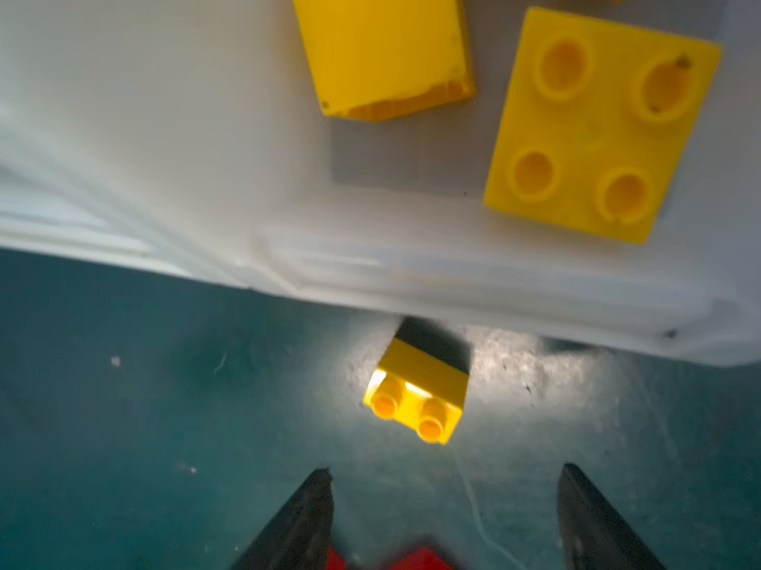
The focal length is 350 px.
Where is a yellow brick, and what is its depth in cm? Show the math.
Position in the image: (607, 91)
Endpoints: (506, 104), (685, 145)
Apparent size = √((685 − 506)² + (145 − 104)²) = 184 px
Physical size ≈ 3.3 cm
Depth = focal length × physical size / apparent size = 350 × 3.3 / 184 = 6.3 cm
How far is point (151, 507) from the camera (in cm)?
19.7
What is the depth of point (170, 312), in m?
0.150
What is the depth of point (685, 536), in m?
0.139
